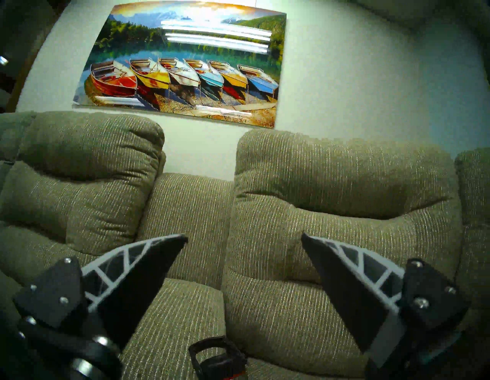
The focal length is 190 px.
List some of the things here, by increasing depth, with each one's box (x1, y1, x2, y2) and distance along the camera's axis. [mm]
beige fabric sofa: [0, 112, 490, 379]; 510 mm
boat landscape picture: [73, 1, 286, 128]; 974 mm

